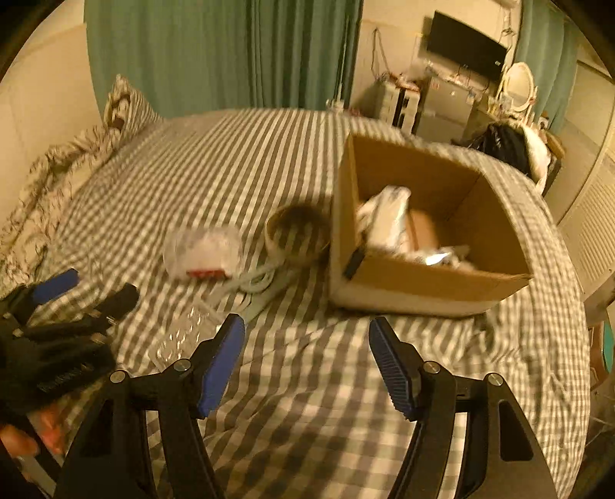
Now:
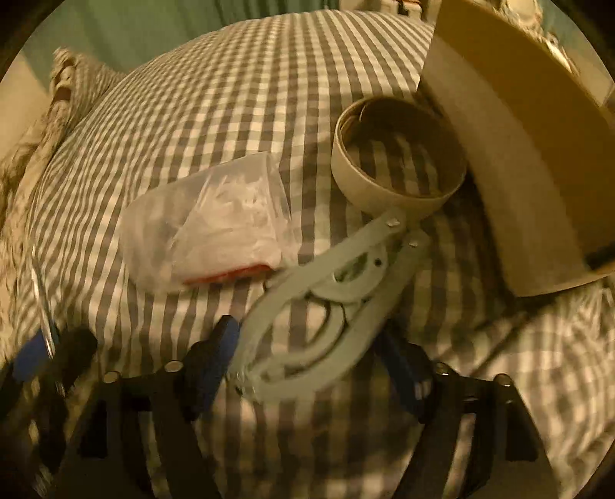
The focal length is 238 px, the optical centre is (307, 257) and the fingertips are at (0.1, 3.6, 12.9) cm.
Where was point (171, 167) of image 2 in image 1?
[189, 218]
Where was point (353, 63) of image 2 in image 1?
[304, 173]
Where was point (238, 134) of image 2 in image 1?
[228, 210]
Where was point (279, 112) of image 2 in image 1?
[252, 201]
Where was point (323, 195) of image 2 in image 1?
[258, 250]
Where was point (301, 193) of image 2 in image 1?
[249, 247]
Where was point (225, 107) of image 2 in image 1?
[225, 190]
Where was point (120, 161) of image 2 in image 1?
[157, 200]
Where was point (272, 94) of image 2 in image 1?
[252, 188]
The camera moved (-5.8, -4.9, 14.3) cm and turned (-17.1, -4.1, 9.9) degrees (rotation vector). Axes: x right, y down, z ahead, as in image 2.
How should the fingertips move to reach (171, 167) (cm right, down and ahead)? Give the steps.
Same point in image 1: (189, 218)
Lens distortion: too large to triangulate
Estimated depth ≈ 15.8 cm
Right of the camera ≈ -10.9 cm
Down from the camera ≈ -7.2 cm
Offset = (right, down, depth) - fingertips = (-10.9, -7.2, 15.8) - (0.1, 3.6, 12.9) = (-11.0, -10.8, 2.9) cm
Is that point where the fingertips would close? no
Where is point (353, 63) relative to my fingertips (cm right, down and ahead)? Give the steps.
Same point in image 1: (304, 173)
Lens distortion: too large to triangulate
Estimated depth ≈ 17.3 cm
Right of the camera ≈ 4.6 cm
Down from the camera ≈ -19.2 cm
Offset = (right, down, depth) - fingertips = (4.6, -19.2, 17.3) - (0.1, 3.6, 12.9) = (4.5, -22.8, 4.4) cm
Is that point where the fingertips would close? no
